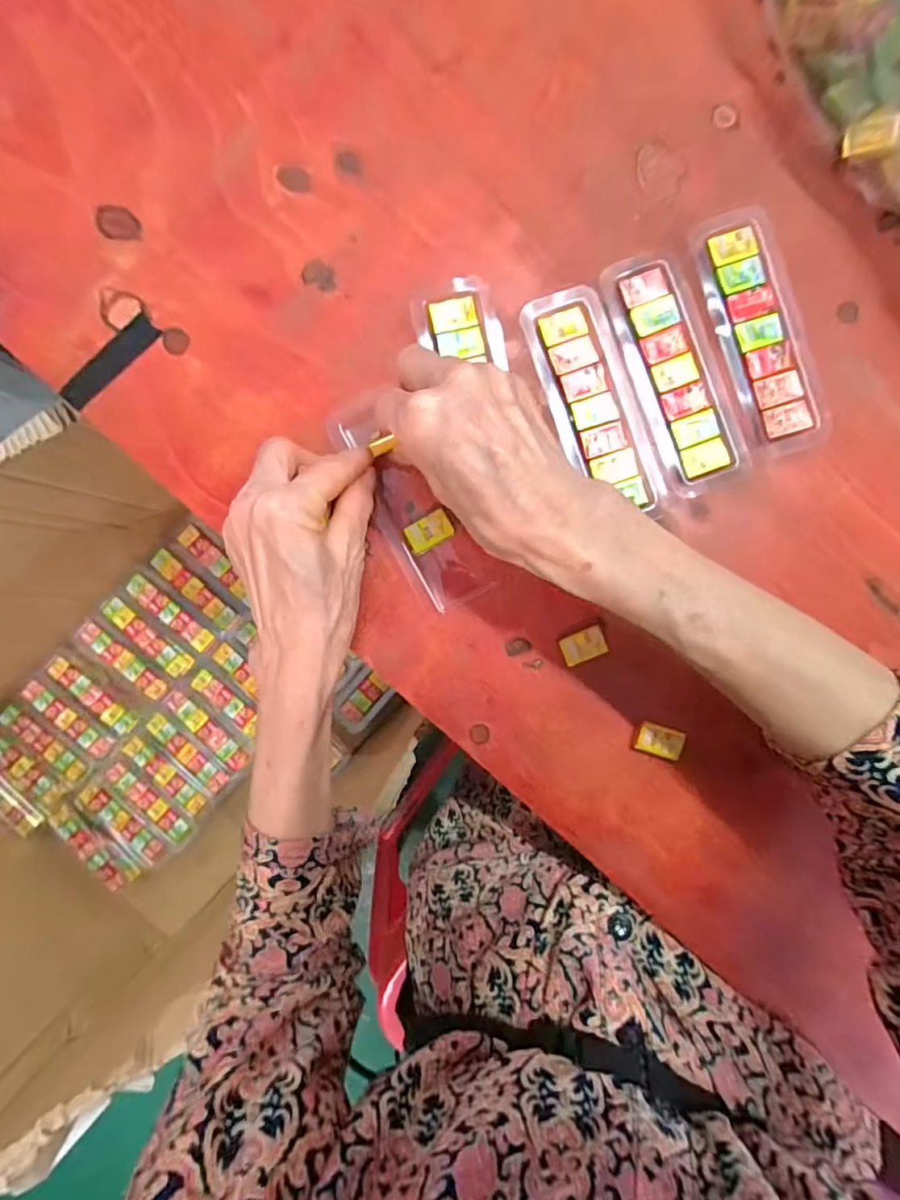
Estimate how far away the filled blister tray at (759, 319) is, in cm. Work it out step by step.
Endpoints: (720, 216), (793, 453)
Actual span ≈ 14.2 cm
Span in the image = √((793 − 720)² + (453 − 216)²) = 248 px
Focal length ≈ 530 px
Depth = focal length × actual span / span in the image = 530 × 14.2 / 248 = 30.3 cm
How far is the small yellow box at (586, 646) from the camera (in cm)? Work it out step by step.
Endpoints: (561, 655), (605, 637)
Actual span ≈ 2.8 cm
Span in the image = √((605 − 561)² + (655 − 637)²) = 48 px
Depth = focal length × actual span / span in the image = 530 × 2.8 / 48 = 30.9 cm
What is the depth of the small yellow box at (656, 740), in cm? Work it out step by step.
Endpoints: (634, 734), (684, 750)
Actual span ≈ 3.0 cm
Span in the image = √((684 − 634)² + (750 − 734)²) = 52 px
Depth = focal length × actual span / span in the image = 530 × 3.0 / 52 = 30.6 cm
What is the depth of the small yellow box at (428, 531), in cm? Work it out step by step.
Endpoints: (406, 545), (451, 519)
Actual span ≈ 3.0 cm
Span in the image = √((451 − 406)² + (545 − 519)²) = 52 px
Depth = focal length × actual span / span in the image = 530 × 3.0 / 52 = 30.6 cm
